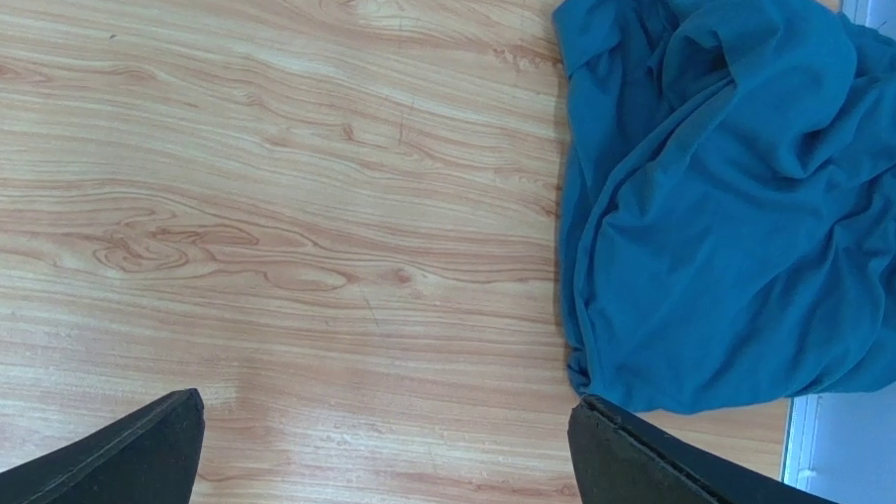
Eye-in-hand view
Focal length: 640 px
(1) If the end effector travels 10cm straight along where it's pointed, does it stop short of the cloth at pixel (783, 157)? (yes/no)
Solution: yes
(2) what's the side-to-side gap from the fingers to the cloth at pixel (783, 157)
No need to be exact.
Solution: right: 20cm
